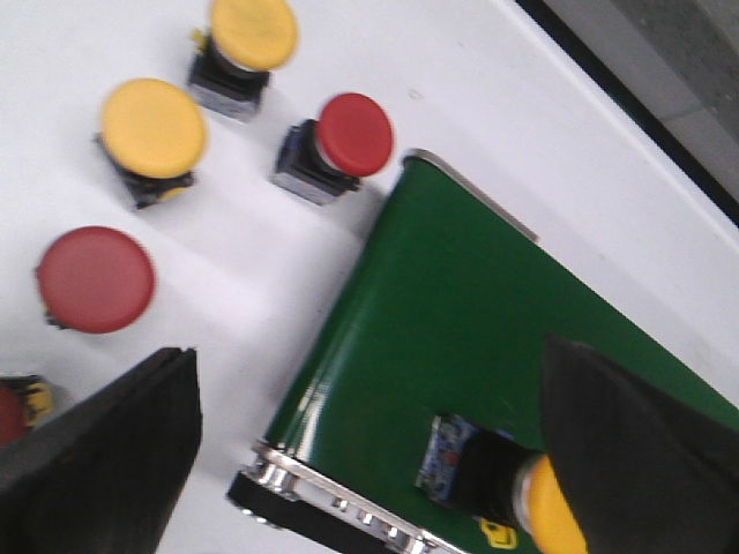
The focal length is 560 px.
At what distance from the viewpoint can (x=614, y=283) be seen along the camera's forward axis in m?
0.417

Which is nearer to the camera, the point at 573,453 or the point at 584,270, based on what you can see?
the point at 573,453

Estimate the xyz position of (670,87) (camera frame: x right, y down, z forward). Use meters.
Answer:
(0.215, -0.118, 0.411)

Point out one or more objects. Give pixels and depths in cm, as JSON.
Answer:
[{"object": "green conveyor belt", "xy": [485, 300], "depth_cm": 28.0}, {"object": "yellow button", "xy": [491, 483], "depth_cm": 24.1}]

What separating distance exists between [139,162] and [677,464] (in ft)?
0.643

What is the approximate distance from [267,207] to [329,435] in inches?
5.06

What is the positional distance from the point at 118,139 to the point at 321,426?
0.137m

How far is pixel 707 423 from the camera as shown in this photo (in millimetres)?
77

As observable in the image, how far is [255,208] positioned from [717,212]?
39.6 cm

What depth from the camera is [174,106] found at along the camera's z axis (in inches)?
8.62

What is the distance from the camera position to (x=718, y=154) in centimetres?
44.4

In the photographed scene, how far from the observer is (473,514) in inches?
9.75

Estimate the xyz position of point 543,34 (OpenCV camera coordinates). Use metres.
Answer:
(0.125, -0.158, 0.414)

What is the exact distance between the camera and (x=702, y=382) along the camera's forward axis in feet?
1.113

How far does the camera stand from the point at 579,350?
101 mm

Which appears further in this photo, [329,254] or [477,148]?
[477,148]

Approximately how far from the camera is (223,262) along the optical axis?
0.960 feet
